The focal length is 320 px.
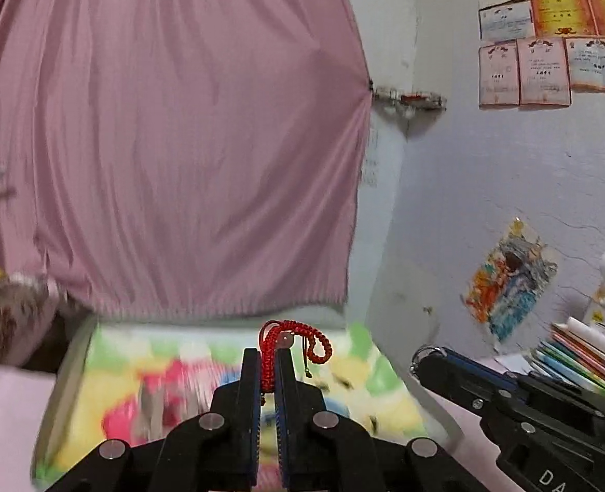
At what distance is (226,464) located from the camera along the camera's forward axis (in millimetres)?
61

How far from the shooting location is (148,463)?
59mm

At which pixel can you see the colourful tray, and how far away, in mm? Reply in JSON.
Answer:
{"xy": [73, 373], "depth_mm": 222}

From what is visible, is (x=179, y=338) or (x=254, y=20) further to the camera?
(x=254, y=20)

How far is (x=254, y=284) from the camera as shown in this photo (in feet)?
4.16

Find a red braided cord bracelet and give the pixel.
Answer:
[297, 339]

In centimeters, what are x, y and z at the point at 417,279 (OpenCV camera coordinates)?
(49.0, 13.4, 128.2)

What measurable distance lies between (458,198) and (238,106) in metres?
0.89

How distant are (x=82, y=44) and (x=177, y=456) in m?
1.36

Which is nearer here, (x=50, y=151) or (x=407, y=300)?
(x=50, y=151)

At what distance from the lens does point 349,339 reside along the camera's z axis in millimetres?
425

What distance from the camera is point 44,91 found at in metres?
0.80

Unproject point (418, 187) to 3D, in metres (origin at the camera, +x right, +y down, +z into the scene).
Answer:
(0.509, -0.260, 1.320)

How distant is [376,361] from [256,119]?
1.00 meters

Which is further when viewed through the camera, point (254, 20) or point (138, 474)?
point (254, 20)

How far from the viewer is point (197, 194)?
3.700ft

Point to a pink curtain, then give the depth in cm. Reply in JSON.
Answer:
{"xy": [146, 124], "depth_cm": 99.9}

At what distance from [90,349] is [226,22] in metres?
1.19

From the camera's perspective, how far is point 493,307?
2.972 ft

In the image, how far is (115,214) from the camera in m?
1.03
